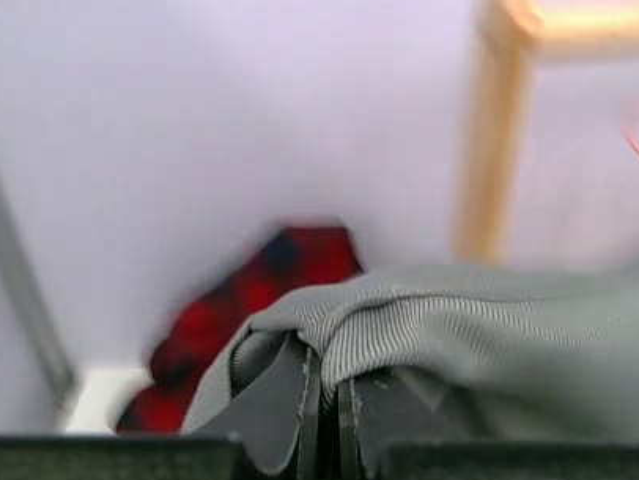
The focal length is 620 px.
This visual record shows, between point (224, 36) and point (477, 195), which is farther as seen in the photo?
point (224, 36)

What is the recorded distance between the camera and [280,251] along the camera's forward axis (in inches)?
30.12

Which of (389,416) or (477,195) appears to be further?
(477,195)

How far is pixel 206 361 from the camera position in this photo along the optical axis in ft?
2.273

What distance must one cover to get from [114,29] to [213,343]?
356 millimetres

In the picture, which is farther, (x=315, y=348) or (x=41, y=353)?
(x=41, y=353)

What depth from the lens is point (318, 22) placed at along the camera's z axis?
65.2 cm

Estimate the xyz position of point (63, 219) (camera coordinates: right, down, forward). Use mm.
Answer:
(-322, -26, 785)

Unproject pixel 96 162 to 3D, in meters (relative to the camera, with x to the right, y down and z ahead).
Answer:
(-0.264, -0.091, 0.739)

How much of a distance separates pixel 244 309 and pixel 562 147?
43.7cm

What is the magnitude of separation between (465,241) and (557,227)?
44.9 centimetres

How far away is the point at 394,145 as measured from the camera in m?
0.739

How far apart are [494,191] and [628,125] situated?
0.445 meters

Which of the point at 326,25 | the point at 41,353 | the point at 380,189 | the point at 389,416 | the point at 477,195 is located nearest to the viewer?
the point at 389,416

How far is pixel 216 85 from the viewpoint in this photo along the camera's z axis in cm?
68.8

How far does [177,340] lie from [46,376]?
1.045 feet

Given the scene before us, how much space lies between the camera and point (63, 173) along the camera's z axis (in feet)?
2.446

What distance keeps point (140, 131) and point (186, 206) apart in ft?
0.368

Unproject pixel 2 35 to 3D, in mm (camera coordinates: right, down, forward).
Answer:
(-330, -213, 649)

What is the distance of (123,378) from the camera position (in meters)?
0.895

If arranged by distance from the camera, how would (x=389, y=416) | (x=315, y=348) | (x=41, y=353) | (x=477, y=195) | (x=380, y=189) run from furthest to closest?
(x=41, y=353)
(x=380, y=189)
(x=477, y=195)
(x=315, y=348)
(x=389, y=416)

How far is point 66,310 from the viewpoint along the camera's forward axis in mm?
875

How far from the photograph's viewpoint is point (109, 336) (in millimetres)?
908
